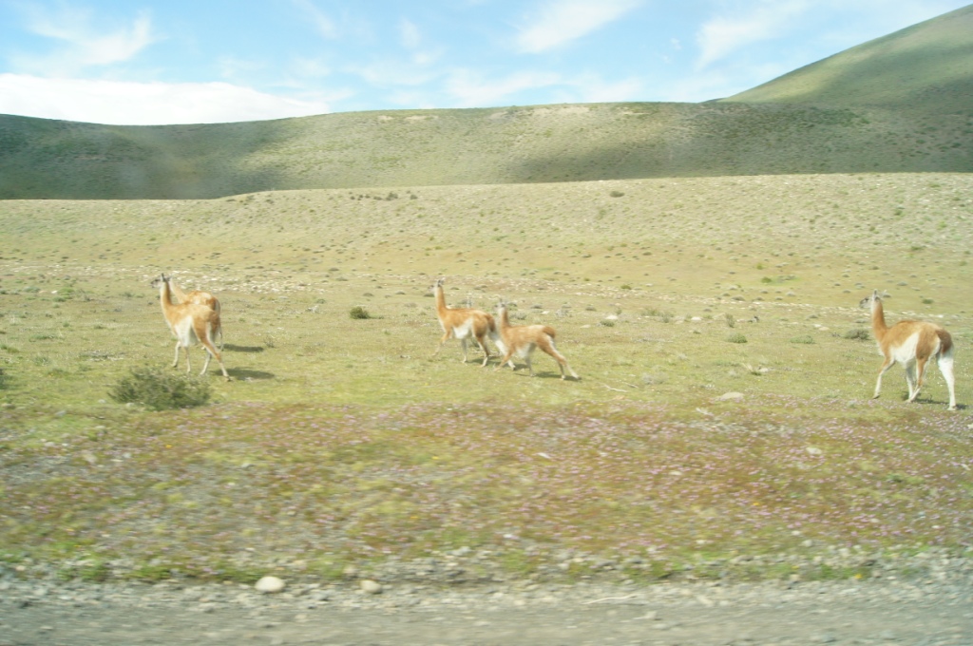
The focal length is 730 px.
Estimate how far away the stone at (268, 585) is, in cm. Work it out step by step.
Edges: (254, 584), (285, 584)
Real size ≈ 19.7 cm
Size in pixels = 285 - 254 = 31 px
Depth = focal length × real size / size in pixels = 730 × 19.7 / 31 = 463.9 cm
